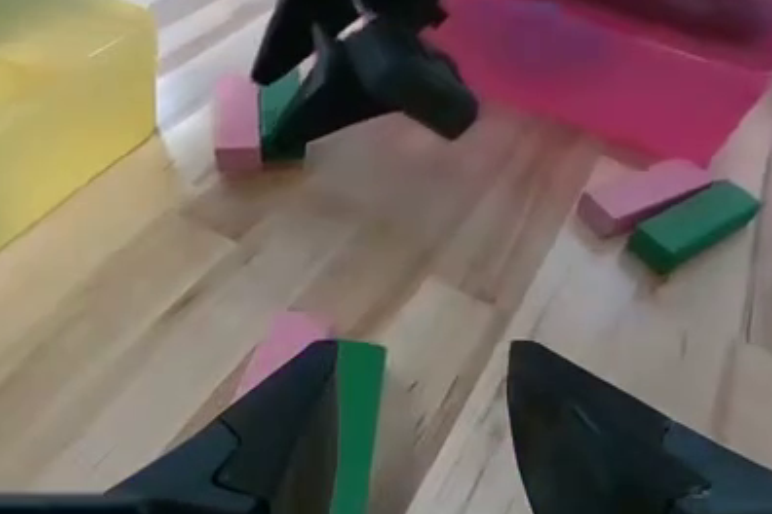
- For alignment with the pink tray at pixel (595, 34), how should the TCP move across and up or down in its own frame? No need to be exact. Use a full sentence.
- To face the pink tray head-on, the hand should translate 11 cm right and 6 cm up.
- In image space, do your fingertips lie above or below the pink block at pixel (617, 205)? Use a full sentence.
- The fingertips appear below the pink block at pixel (617, 205) in the 2D image.
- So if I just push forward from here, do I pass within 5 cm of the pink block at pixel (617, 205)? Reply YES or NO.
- NO
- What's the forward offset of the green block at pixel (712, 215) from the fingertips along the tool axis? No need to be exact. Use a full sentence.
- Along where the gripper points, the separation between its tips and the green block at pixel (712, 215) is 22 cm.
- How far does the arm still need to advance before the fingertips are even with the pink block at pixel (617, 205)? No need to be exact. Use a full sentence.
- In the pointing direction, the distance still to close between the jaws and the pink block at pixel (617, 205) is 22 cm.
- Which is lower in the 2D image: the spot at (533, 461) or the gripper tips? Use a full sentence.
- The spot at (533, 461) is lower in the 2D image.
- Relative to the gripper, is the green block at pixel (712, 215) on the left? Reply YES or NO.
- NO
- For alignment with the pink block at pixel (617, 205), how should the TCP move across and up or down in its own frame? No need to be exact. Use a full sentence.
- To line the gripper up with the pink block at pixel (617, 205) in its own frame, it should move 12 cm right and 3 cm down.
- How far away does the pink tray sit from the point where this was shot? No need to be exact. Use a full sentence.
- The range from the camera to the pink tray is 34 cm.
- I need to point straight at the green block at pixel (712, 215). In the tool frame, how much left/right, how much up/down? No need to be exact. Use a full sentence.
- The in-plane displacement from the gripper axis to the green block at pixel (712, 215) amounts to 16 cm right and 3 cm down.
